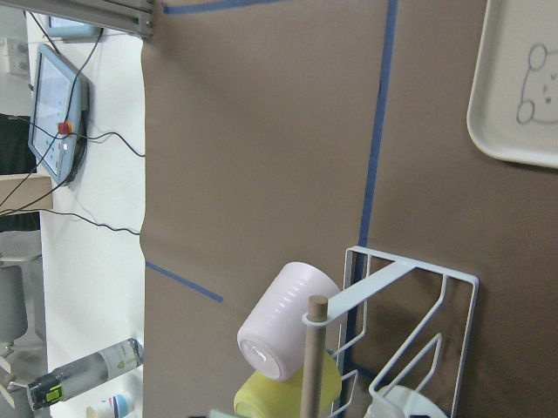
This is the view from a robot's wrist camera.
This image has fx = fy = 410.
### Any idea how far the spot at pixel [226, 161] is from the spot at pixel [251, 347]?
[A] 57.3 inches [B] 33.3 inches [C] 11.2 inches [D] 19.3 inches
C

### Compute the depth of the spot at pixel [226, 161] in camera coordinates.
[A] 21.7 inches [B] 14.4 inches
A

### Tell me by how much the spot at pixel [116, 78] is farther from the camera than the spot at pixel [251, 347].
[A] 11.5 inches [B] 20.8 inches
B

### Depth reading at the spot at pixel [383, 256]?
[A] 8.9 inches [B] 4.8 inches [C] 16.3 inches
C

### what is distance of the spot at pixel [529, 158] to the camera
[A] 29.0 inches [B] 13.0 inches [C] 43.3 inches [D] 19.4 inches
B

